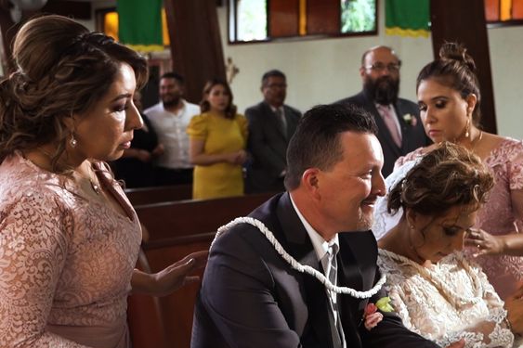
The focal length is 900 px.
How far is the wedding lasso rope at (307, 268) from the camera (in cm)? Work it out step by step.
Edge pixels: (221, 226), (379, 291)
Real span ≈ 37.1 cm
Span in pixels = √((379 − 221)² + (291 − 226)²) = 171 px
Distance = focal length × real span ÷ span in pixels = 900 × 37.1 ÷ 171 = 195.3 cm
